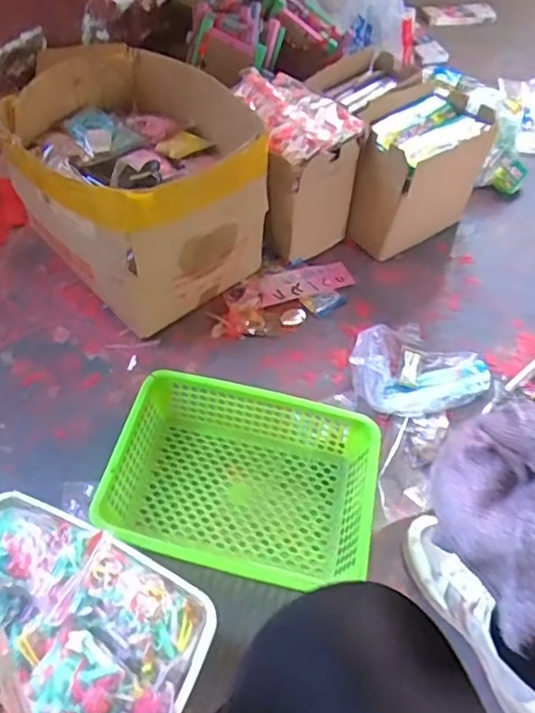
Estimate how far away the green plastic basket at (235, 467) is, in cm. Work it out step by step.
Edges: (108, 459), (373, 525)
True size ≈ 35.6 cm
Size in pixels = √((373 − 108)² + (525 − 459)²) = 273 px
Focal length ≈ 590 px
Distance from the camera = focal length × true size ÷ size in pixels = 590 × 35.6 ÷ 273 = 76.9 cm
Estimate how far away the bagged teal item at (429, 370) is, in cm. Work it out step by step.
Edges: (352, 348), (488, 390)
True size ≈ 22.0 cm
Size in pixels = √((488 − 352)² + (390 − 348)²) = 142 px
Distance from the camera = focal length × true size ÷ size in pixels = 590 × 22.0 ÷ 142 = 91.4 cm
